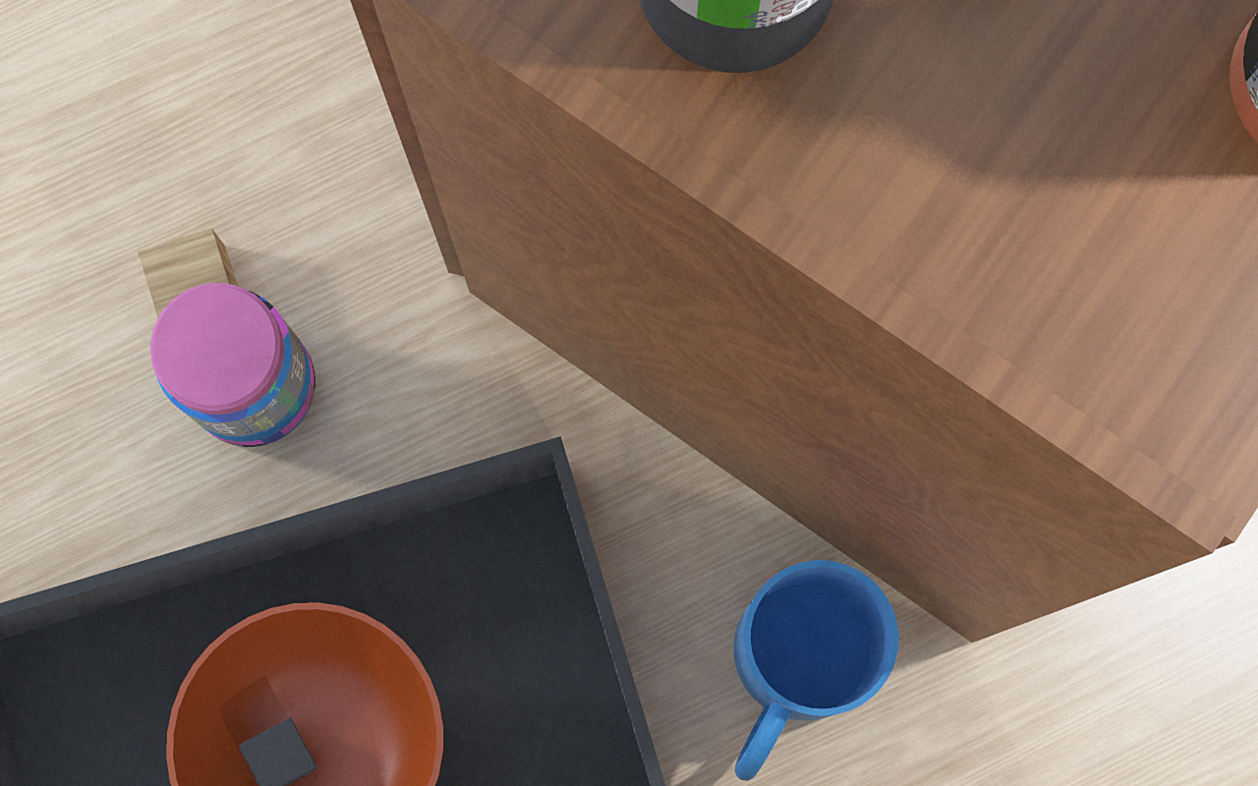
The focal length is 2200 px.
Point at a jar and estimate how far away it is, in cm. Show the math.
Position in the image: (232, 364)
Edges: (185, 412), (281, 316)
Apparent size = sqrt((281 - 185)^2 + (412 - 316)^2) = 136 px
True size ≈ 6.1 cm
Depth = focal length * true size / apparent size = 2200 * 6.1 / 136 = 98.7 cm
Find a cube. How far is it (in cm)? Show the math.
Position in the image: (278, 756)
Edges: (252, 771), (304, 743)
Apparent size = sqrt((304 - 252)^2 + (771 - 743)^2) = 59 px
True size ≈ 2.6 cm
Depth = focal length * true size / apparent size = 2200 * 2.6 / 59 = 96.9 cm
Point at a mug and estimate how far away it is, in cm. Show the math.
Position in the image: (811, 649)
Edges: (752, 599), (831, 715)
Apparent size = sqrt((831 - 752)^2 + (715 - 599)^2) = 140 px
True size ≈ 6.8 cm
Depth = focal length * true size / apparent size = 2200 * 6.8 / 140 = 106.9 cm
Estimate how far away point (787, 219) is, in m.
0.647
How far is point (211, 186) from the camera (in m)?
1.111
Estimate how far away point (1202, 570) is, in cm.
107.8
